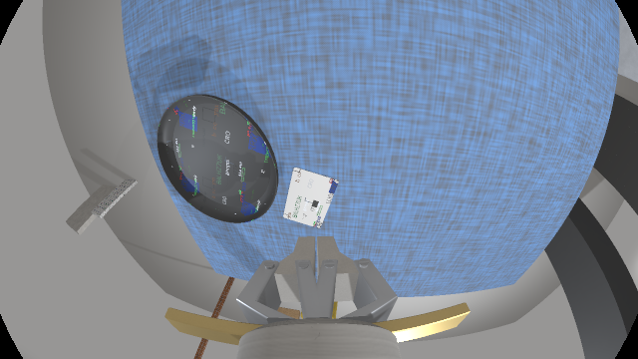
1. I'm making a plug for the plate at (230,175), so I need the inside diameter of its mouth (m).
0.178 metres
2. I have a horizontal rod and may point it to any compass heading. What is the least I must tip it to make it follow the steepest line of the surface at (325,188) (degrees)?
0°
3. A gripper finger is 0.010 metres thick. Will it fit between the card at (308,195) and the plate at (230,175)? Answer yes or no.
yes
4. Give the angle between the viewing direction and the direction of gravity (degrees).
35°
